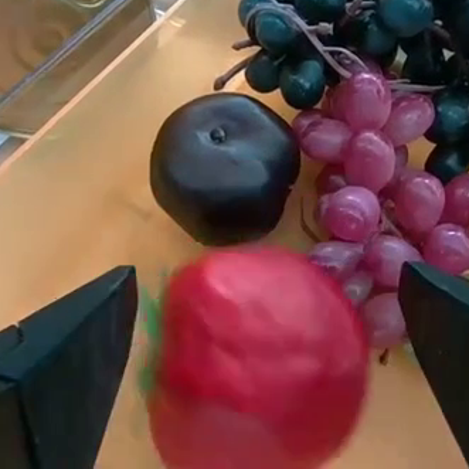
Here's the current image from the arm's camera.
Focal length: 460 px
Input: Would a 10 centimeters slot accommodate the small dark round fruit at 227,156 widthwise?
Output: yes
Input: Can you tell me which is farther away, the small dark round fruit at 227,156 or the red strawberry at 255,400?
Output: small dark round fruit
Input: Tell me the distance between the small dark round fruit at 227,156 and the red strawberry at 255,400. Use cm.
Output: 7.7
